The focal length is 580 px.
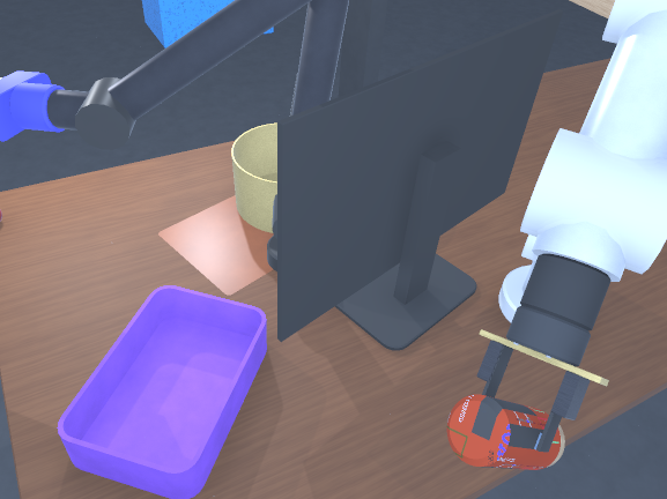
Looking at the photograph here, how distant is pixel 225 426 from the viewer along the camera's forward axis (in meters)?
0.73

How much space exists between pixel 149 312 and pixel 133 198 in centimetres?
34.6

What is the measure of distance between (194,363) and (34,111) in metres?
0.39

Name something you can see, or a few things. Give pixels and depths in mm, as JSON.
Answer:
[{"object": "jar", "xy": [501, 434], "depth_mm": 496}, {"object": "monitor", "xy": [398, 184], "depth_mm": 763}, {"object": "bin", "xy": [167, 393], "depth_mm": 789}]

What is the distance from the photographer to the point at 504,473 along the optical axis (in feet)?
2.42

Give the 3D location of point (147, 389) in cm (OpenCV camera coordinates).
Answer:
(-25.2, 19.0, 79.1)

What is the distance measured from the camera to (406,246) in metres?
0.86

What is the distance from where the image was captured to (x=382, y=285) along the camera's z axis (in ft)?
3.14

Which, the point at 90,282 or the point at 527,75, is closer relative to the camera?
the point at 527,75

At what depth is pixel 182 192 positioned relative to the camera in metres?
1.12

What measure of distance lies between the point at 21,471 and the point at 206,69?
533 mm

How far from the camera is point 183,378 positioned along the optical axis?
80.8 cm

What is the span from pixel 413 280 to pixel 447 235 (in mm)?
216

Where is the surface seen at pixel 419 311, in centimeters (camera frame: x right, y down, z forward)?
(13.5, 9.8, 92.1)

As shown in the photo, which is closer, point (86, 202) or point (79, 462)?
point (79, 462)

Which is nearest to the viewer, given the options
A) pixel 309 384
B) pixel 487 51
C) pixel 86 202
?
pixel 487 51

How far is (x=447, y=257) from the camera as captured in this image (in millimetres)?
1036

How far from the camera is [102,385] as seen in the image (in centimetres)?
75.0
